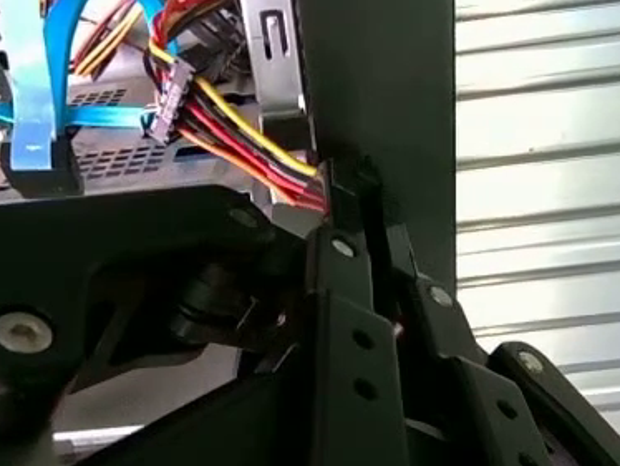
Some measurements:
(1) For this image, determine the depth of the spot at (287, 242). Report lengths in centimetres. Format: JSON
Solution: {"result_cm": 12.6}
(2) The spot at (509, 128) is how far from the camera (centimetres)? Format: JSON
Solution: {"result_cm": 35.8}
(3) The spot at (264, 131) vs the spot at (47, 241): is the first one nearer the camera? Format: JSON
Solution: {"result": false}
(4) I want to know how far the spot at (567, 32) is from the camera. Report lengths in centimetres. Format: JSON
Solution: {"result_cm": 33.3}
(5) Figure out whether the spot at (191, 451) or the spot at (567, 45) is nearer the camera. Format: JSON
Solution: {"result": "spot at (191, 451)"}
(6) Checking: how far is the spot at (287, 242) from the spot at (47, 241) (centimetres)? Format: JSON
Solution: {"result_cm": 5.0}
